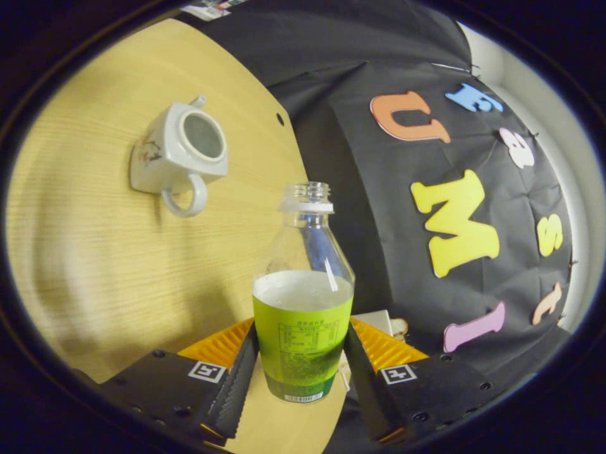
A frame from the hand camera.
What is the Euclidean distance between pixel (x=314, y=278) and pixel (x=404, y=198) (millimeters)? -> 631 millimeters
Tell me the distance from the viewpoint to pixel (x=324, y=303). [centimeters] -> 9.5 centimeters
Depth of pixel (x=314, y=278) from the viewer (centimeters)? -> 10.0 centimeters
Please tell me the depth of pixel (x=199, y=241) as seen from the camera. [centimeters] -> 19.9 centimeters
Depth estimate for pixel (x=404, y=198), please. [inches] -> 24.2 inches
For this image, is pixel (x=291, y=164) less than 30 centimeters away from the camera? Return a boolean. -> false
